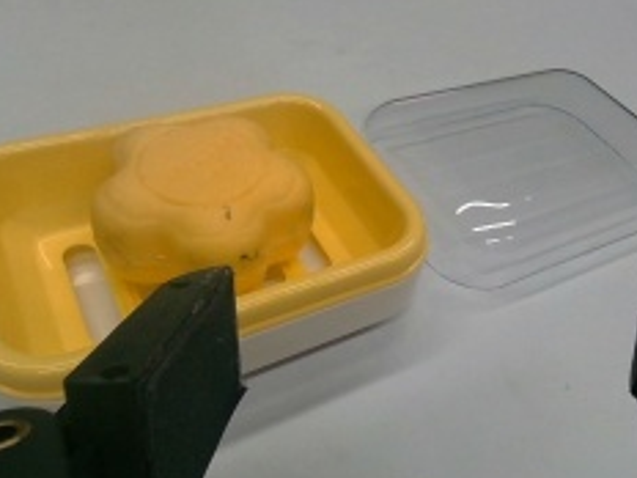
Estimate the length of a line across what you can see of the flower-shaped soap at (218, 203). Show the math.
Actual size ≈ 6.0 cm
Endpoints: (99, 191), (312, 213)
Apparent size = √((312 − 99)² + (213 − 191)²) = 214 px
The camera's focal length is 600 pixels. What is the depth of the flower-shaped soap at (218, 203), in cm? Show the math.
Depth = focal length × actual size ÷ apparent size = 600 × 6.0 ÷ 214 = 16.8 cm
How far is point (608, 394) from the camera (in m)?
0.199
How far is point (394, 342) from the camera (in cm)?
20.0
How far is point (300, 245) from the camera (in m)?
0.192
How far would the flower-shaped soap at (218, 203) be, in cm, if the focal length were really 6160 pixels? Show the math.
Depth = focal length × actual size ÷ apparent size = 6160 × 6.0 ÷ 214 = 172.7 cm
